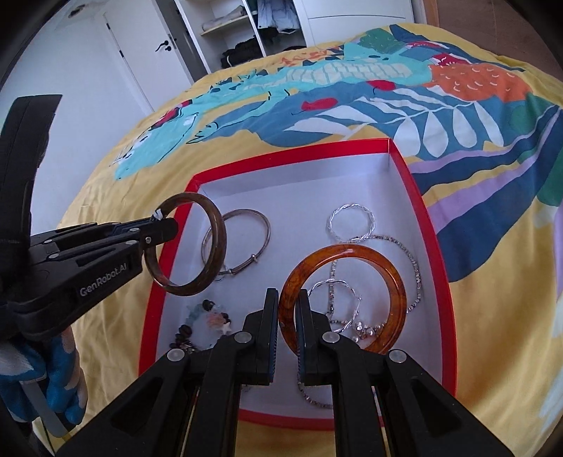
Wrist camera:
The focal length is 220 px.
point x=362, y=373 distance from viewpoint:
5 centimetres.
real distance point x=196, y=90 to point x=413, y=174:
96 centimetres.
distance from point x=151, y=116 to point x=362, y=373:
126 centimetres.
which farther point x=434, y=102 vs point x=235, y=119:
Point x=235, y=119.
